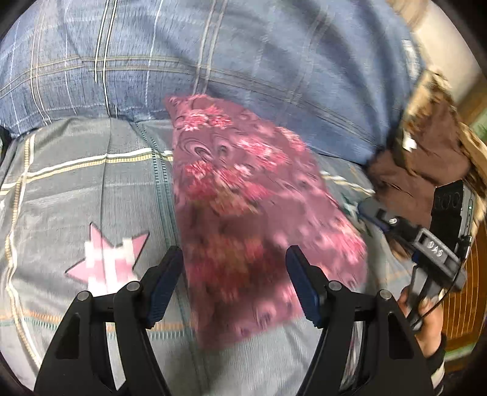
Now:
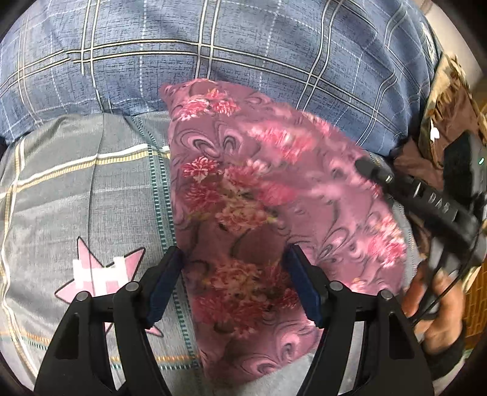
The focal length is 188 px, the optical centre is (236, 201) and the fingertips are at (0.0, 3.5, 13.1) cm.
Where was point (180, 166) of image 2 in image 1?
[183, 166]
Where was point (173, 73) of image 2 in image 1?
[175, 88]
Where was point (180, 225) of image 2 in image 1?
[182, 211]
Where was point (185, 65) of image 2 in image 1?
[185, 82]
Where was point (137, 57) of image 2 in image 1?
[145, 72]
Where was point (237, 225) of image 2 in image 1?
[224, 212]
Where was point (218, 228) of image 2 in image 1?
[210, 213]
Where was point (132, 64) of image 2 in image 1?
[140, 78]
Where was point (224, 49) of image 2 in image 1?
[218, 71]
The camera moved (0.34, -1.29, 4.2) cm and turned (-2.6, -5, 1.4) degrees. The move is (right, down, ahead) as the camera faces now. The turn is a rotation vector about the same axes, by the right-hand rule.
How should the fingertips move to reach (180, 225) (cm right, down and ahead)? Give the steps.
Match in image 1: (182, 211)
Lens distortion: small
Corrected for the turn = (182, 211) rotated by (2.6, 5, -1.4) degrees = (200, 203)
Parallax in y = 203 - 225 = -22 px
Pixels from centre = 203 - 201 = 2 px
Depth = (focal length * move down - pixels from centre * move ahead) / parallax = (188 * (-1.29) - 2 * 4.2) / (-22) = (-242.52 - 8.4) / (-22) = -250.92 / (-22) = 11.4 cm
Right of the camera = (x - centre x) * depth / focal length = (180 - 236) * 11.4 / 188 = -3.4 cm
Down from the camera = (y - centre y) * depth / focal length = (225 - 201) * 11.4 / 188 = 1.5 cm
From the fingertips = (right, down, depth) - fingertips = (-3.4, 1.5, 11.4) - (0.0, 3.5, 13.1) = (-3.4, -2.0, -1.7) cm
Is that point where the fingertips would close? no
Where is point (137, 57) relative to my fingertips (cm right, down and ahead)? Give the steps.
Match in image 1: (145, 72)
Lens distortion: too large to triangulate
Depth ~ 15.8 cm
Right of the camera ~ -12.3 cm
Down from the camera ~ -18.0 cm
From the fingertips = (right, down, depth) - fingertips = (-12.3, -18.0, 15.8) - (0.0, 3.5, 13.1) = (-12.3, -21.5, 2.7) cm
Is that point where the fingertips would close? no
